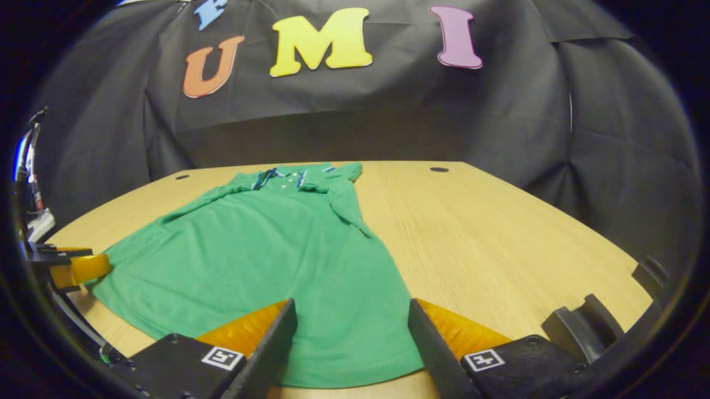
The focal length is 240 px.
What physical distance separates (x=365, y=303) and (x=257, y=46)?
0.964 metres

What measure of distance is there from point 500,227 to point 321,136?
0.607 m

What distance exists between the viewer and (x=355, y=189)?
0.470 metres

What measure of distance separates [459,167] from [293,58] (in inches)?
27.04

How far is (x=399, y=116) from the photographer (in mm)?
666

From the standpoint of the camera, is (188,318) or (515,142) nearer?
(188,318)

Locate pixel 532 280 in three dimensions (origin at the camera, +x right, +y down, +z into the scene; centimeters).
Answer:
(18.6, 9.4, 17.3)

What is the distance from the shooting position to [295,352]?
118mm

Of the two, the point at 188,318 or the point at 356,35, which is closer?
the point at 188,318

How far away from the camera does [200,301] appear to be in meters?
0.156

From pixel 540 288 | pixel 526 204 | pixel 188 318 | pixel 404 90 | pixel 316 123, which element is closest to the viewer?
pixel 188 318

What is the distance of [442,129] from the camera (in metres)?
0.670

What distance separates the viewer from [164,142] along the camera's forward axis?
2.462 ft

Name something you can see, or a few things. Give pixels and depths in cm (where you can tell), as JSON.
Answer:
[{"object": "table", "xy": [505, 241], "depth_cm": 25.1}, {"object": "shirt", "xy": [268, 262], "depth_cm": 23.1}, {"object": "black mount", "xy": [584, 327]}]

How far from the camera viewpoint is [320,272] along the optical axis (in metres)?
0.218

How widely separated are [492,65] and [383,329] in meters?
0.837

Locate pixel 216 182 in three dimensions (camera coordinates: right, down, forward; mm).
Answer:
(-389, -55, 562)

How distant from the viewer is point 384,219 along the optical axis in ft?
1.087
